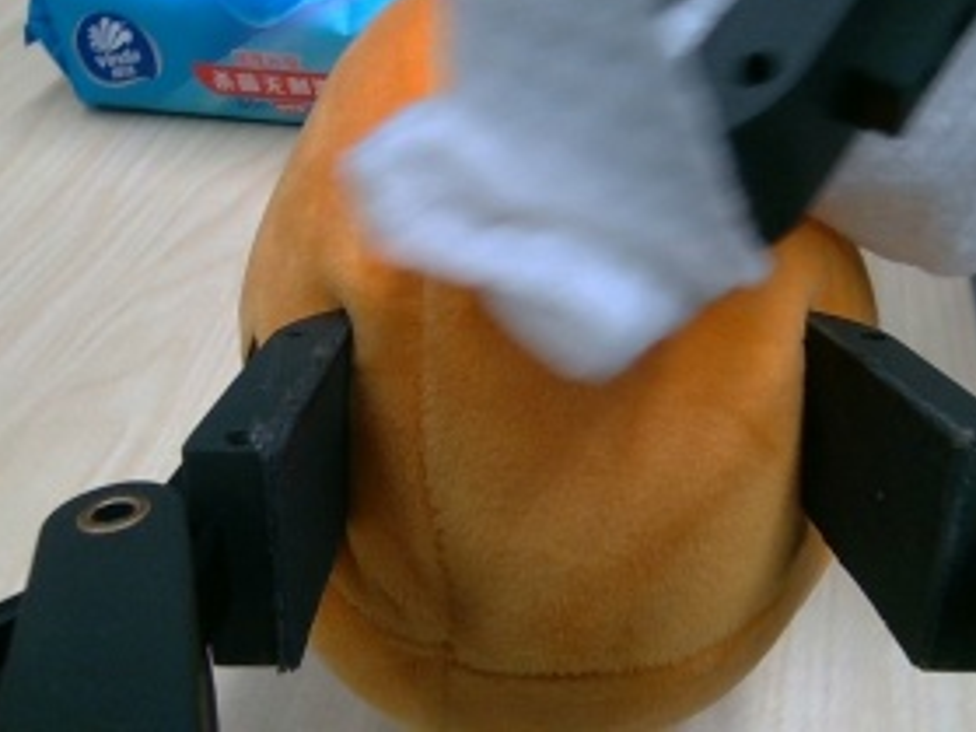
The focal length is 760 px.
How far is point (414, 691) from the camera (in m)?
0.089
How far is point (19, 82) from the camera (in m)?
0.330
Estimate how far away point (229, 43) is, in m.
0.270
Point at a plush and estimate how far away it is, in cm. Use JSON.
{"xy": [582, 562], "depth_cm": 8.0}
